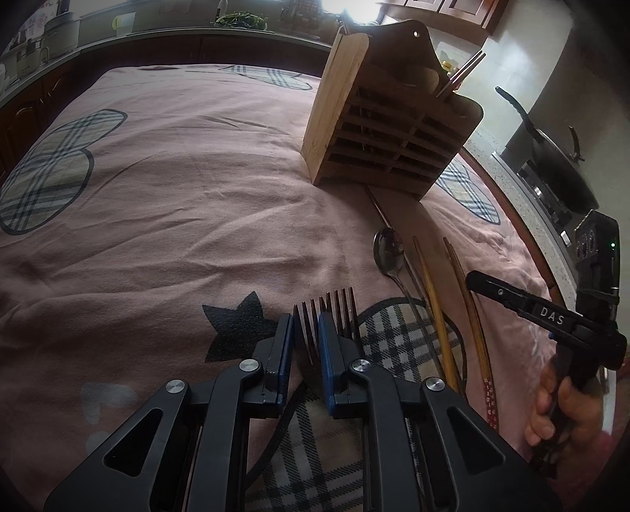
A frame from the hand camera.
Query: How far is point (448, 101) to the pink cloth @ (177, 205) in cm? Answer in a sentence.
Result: The estimated distance from the pink cloth @ (177, 205) to point (448, 101) is 28.5 cm.
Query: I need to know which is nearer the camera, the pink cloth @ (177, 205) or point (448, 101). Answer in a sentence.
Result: Measured from the camera, the closer of the pink cloth @ (177, 205) and point (448, 101) is the pink cloth @ (177, 205).
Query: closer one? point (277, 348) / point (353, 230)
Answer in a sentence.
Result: Comparing how far point (277, 348) and point (353, 230) are from the camera, the nearer is point (277, 348).
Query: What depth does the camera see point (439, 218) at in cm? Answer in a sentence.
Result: Point (439, 218) sits 24.9 cm from the camera.
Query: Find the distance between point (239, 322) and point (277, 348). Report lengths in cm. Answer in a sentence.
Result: The Euclidean distance from point (239, 322) to point (277, 348) measures 3.7 cm.
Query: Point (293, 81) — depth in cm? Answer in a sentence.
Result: Along the camera's viewing axis, point (293, 81) is 40.8 cm out.
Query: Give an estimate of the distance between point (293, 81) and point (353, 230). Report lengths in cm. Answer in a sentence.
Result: From point (293, 81) to point (353, 230) it is 41.3 cm.
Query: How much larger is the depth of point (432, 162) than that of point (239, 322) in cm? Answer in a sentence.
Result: Relative to the camera, point (432, 162) is deeper than point (239, 322) by 9.1 cm.
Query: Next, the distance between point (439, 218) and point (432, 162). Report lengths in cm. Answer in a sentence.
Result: The segment joining point (439, 218) and point (432, 162) has a length of 6.9 cm.
